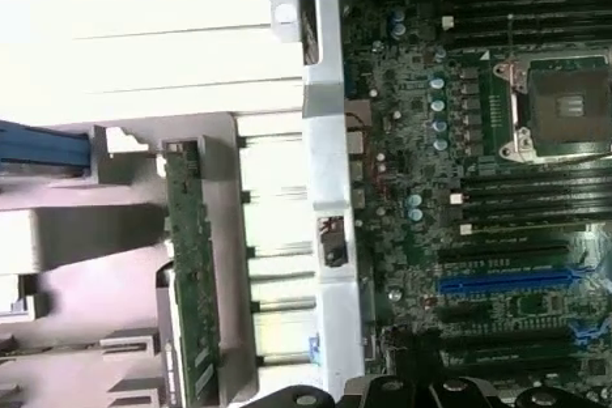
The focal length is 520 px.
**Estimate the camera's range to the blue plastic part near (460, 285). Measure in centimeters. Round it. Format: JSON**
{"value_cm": 34}

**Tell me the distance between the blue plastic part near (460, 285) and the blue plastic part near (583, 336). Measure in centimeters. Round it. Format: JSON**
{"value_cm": 9}

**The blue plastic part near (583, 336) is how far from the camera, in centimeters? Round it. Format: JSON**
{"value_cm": 35}

